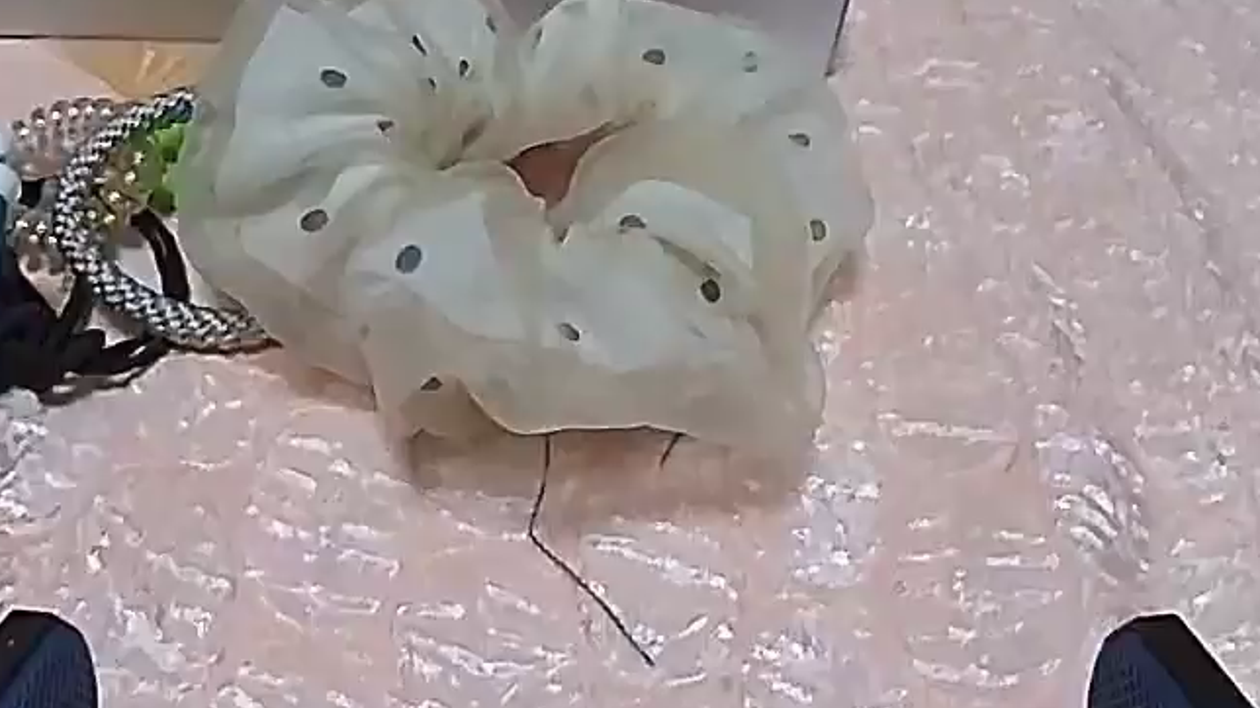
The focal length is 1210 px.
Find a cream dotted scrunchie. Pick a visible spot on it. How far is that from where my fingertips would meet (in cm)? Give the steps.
Where the fingertips would meet: pixel (582, 620), depth ~ 12.9 cm
Cream dotted scrunchie: pixel (349, 192), depth ~ 19.7 cm
Ahead = object depth - fingertip depth = 19.7 - 12.9 = 6.8 cm
Right of the fingertips ~ -3.8 cm
Down from the fingertips ~ -5.2 cm
Straight-line distance = sqrt(ahead**2 + right**2 + down**2) = sqrt(6.8**2 + (-3.8)**2 + (-5.2)**2) = 9.4 cm
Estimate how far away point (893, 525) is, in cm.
20.0
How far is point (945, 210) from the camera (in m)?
0.261
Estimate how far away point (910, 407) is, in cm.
21.9
